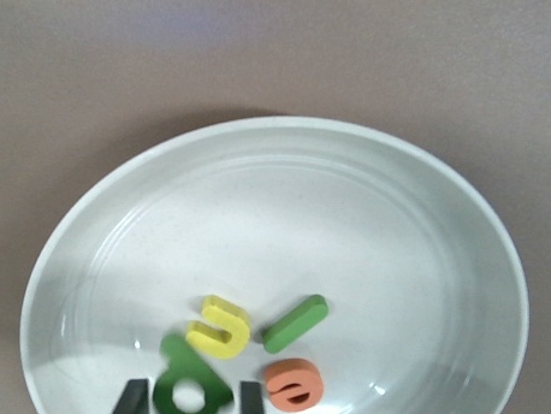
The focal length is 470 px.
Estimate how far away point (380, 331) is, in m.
0.204
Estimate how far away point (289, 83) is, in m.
0.169
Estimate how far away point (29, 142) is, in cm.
17.6
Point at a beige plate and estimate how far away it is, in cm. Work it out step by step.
Pixel: (404, 252)
Opposite edges: (37, 260), (528, 321)
Apparent span = √((528 − 37)² + (321 − 260)²) = 495 px
Actual span ≈ 18.5 cm
Distance = focal length × actual span / apparent span = 470 × 18.5 / 495 = 17.6 cm
